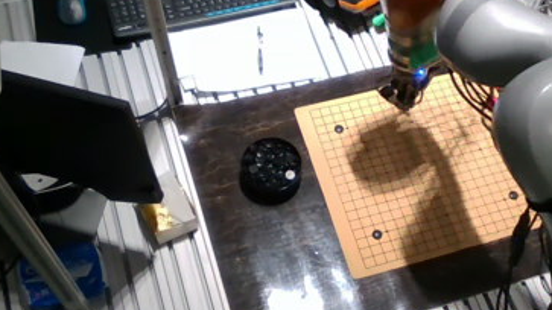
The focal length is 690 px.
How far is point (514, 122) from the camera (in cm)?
86.1
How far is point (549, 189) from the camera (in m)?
0.885
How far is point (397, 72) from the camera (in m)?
1.349
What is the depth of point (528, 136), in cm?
85.3
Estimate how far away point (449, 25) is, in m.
1.012
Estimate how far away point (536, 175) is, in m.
0.879
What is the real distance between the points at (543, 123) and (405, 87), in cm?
58.5
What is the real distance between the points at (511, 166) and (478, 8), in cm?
24.4
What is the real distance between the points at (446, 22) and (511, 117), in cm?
22.9
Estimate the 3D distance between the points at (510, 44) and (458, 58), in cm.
8.1
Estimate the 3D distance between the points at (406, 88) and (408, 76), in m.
0.058
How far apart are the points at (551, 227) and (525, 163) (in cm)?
12.3
